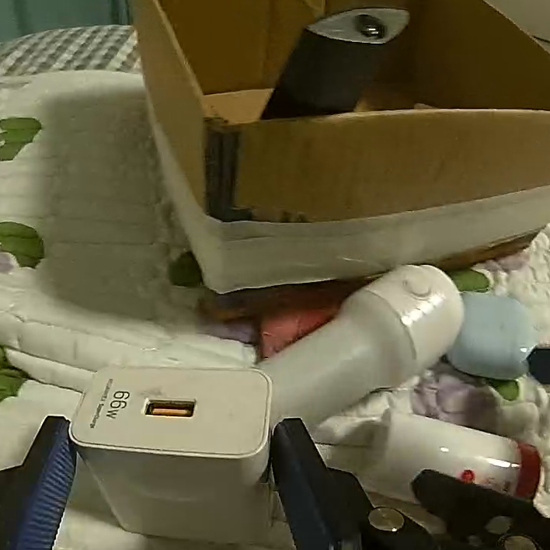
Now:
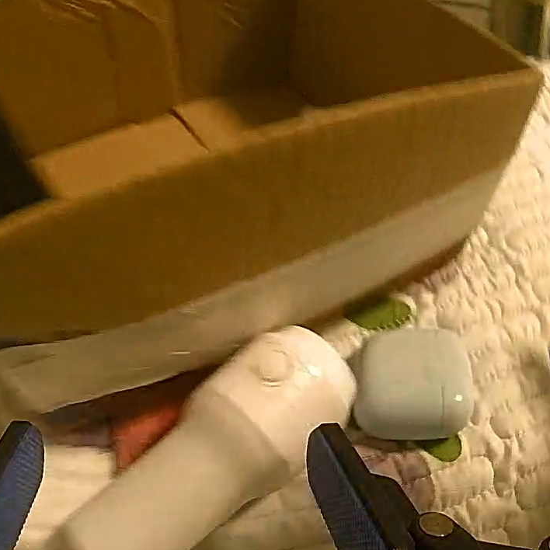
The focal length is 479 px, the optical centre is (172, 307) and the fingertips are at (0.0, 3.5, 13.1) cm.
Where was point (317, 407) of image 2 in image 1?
[440, 326]
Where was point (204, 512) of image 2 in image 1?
[357, 386]
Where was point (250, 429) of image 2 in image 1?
[400, 328]
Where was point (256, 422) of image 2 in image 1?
[405, 323]
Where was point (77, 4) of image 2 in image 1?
out of view
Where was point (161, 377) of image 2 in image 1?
[324, 282]
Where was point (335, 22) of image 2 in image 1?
[456, 43]
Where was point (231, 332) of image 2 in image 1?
[384, 253]
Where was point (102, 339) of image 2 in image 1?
[306, 230]
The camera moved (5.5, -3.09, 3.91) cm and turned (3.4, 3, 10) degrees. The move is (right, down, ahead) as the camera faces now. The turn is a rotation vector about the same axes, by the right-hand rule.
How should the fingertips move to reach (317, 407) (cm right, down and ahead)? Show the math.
Match in image 1: (440, 326)
Lens distortion: too large to triangulate
Depth by eye ≈ 13.5 cm
Right of the camera ≈ 4.3 cm
Down from the camera ≈ 3.0 cm
Offset = (right, down, depth) - fingertips = (4.3, 3.0, 13.5) - (0.0, 3.5, 13.1) = (4.3, -0.5, 0.4) cm
Between the fingers? maybe
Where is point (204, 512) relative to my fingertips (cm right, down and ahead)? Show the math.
Match in image 1: (357, 386)
Lens distortion: too large to triangulate
Depth by eye ≈ 13.1 cm
Right of the camera ≈ 0.9 cm
Down from the camera ≈ 6.0 cm
Offset = (right, down, depth) - fingertips = (0.9, 6.0, 13.1) - (0.0, 3.5, 13.1) = (0.9, 2.5, 0.0) cm
Between the fingers? no
